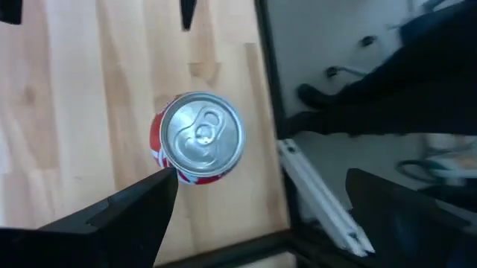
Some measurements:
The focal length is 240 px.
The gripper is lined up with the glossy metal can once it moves 4 cm left and 1 cm up.
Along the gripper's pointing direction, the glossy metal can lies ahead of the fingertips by 4 cm.
